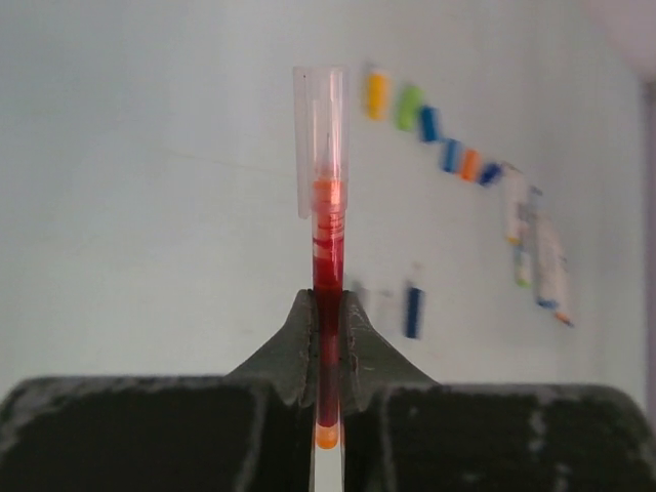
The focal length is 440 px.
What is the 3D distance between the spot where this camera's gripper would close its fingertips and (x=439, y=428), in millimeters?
117

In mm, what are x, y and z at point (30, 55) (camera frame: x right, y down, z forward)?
(-143, -92, 213)

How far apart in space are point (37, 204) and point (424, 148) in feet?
0.981

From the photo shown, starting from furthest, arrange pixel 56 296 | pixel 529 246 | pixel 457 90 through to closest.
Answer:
pixel 529 246 > pixel 457 90 > pixel 56 296

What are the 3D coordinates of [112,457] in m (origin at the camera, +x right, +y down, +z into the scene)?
(-0.015, 0.015, 0.031)

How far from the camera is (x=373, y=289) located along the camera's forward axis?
347 mm

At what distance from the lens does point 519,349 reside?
1.573 feet

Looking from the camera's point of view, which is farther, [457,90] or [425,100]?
[457,90]

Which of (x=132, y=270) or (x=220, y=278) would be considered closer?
(x=132, y=270)

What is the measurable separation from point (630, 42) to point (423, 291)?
2.060 feet

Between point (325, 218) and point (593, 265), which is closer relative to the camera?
point (325, 218)

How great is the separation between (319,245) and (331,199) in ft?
0.046

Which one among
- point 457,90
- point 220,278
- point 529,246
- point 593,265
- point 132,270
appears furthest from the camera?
point 593,265

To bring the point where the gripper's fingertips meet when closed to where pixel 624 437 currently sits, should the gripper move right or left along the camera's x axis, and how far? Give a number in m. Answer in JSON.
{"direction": "right", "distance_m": 0.021}

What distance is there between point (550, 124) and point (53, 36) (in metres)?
0.541

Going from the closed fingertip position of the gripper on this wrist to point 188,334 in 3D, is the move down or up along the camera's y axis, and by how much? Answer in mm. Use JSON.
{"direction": "down", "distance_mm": 33}

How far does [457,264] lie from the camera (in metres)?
0.417

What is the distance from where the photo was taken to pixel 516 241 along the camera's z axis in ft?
1.583

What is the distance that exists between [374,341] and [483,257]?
37.7 centimetres

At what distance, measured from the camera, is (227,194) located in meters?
0.274

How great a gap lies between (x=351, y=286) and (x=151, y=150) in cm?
16.7

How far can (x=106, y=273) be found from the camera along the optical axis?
9.03 inches

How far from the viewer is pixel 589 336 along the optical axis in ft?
1.964

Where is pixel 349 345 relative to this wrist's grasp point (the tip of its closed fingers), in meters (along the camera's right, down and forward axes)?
(0.004, 0.004, -0.054)

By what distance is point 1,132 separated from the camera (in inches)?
8.07

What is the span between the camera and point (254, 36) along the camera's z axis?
292 millimetres

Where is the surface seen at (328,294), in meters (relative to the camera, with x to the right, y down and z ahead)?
(0.000, 0.014, 0.130)
